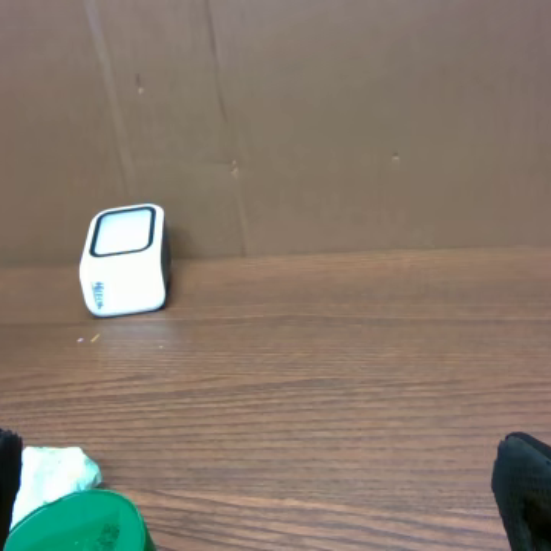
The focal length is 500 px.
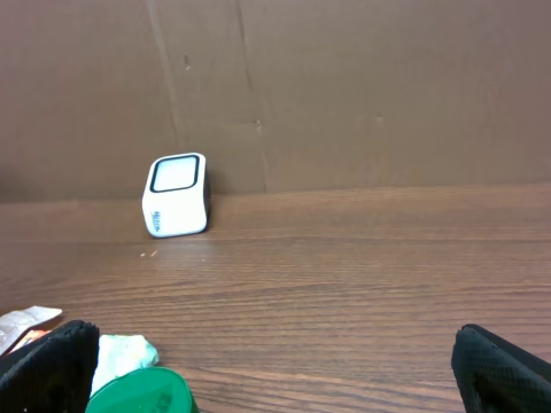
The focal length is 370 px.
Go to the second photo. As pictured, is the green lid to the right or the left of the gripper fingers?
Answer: left
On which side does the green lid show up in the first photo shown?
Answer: left
